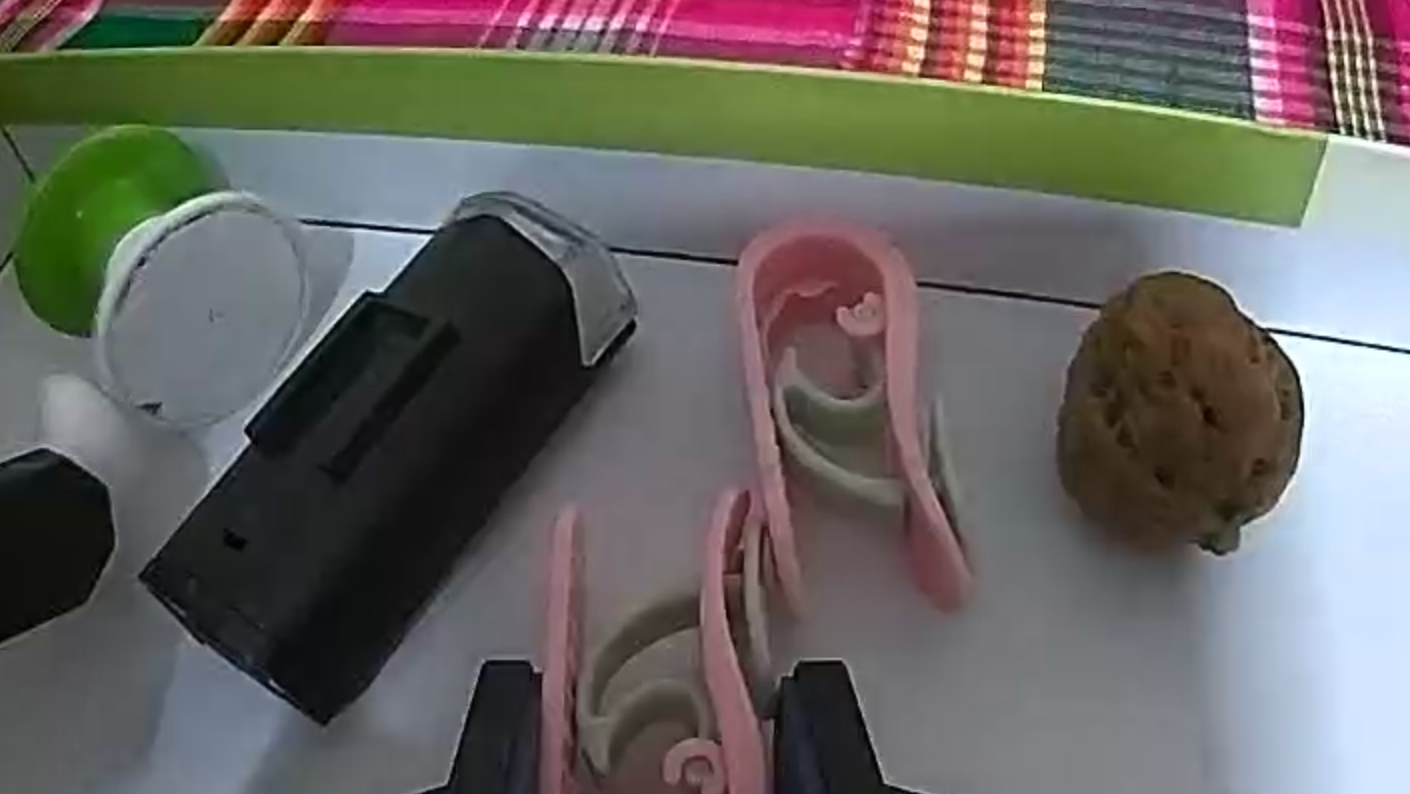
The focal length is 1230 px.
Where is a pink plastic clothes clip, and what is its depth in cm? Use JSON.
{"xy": [863, 435], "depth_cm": 13.7}
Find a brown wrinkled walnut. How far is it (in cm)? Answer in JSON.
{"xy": [1185, 399], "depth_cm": 11.9}
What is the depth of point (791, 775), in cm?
10.4
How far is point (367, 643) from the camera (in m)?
0.13
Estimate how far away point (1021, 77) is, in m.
0.19
